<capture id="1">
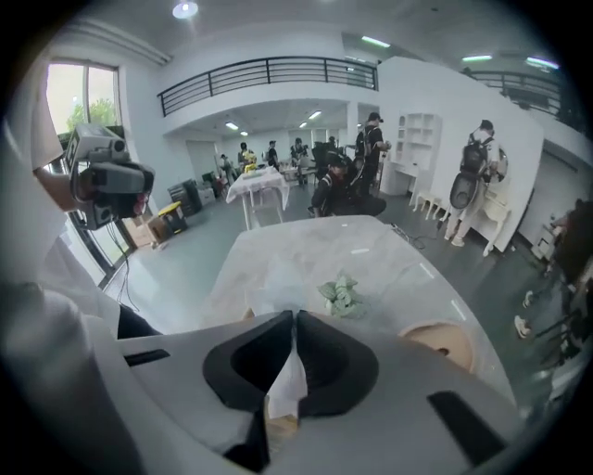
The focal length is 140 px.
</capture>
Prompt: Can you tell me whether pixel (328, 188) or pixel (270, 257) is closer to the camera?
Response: I'd say pixel (270, 257).

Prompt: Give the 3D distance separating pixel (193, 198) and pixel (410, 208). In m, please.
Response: Straight line: 4.65 m.

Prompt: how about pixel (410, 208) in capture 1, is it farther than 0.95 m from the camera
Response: yes

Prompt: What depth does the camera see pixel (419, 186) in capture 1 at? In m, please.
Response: 2.11 m from the camera.

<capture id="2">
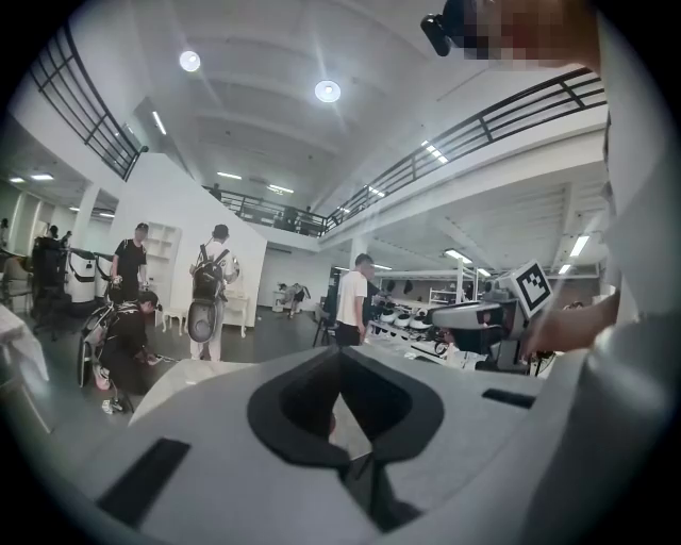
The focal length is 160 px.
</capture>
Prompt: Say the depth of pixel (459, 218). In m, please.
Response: It's 2.35 m away.

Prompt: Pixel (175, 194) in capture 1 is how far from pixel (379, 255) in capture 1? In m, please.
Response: roughly 3.63 m

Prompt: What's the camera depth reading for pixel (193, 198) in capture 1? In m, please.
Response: Estimated at 2.72 m.

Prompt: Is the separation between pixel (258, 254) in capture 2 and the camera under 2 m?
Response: no

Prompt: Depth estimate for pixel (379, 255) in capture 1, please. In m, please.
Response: Depth: 0.41 m.

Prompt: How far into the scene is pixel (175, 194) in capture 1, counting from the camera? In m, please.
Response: Roughly 2.37 m from the viewpoint.

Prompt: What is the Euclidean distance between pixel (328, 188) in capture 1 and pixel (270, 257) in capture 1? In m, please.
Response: Approximately 1.20 m.

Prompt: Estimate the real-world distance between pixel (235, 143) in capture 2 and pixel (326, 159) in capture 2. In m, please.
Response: About 3.47 m.

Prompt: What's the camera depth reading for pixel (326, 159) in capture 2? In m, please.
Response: About 5.18 m.

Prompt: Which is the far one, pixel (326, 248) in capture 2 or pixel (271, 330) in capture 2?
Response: My answer is pixel (326, 248) in capture 2.

